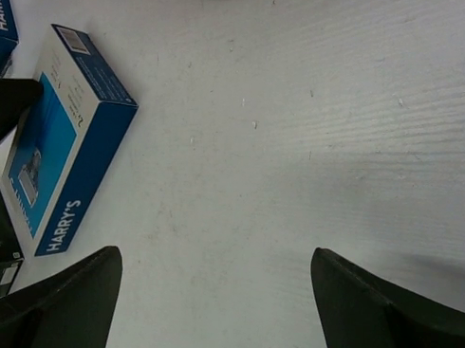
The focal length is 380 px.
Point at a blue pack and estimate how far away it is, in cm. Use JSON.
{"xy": [71, 133], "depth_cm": 30.1}
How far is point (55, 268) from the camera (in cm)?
40.9
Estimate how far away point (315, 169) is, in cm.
19.4
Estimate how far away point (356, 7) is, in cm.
17.5
